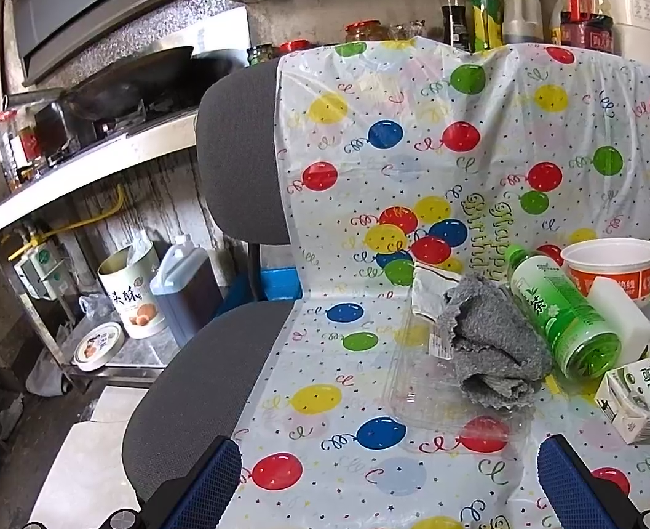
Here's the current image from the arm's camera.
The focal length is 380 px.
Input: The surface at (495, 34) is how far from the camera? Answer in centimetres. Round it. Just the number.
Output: 66
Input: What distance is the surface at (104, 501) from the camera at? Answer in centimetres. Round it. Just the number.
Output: 80
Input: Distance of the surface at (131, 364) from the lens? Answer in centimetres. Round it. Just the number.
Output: 109
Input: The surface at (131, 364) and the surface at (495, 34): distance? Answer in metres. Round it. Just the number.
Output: 1.35
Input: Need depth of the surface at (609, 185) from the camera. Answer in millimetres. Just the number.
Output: 412
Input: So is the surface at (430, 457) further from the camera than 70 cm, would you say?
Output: No.
